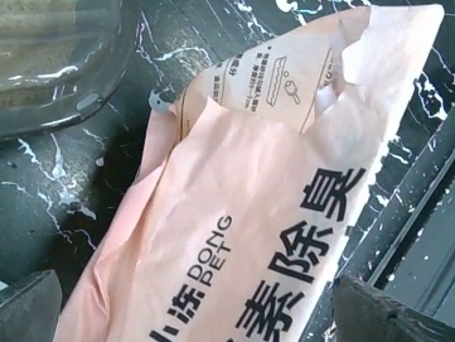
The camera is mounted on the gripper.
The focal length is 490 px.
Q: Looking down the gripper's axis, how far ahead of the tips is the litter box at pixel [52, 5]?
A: approx. 5.2 in
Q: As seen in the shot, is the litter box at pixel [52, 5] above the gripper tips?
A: yes
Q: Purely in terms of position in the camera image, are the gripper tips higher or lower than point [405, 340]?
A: higher
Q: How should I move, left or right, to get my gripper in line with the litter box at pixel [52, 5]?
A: left
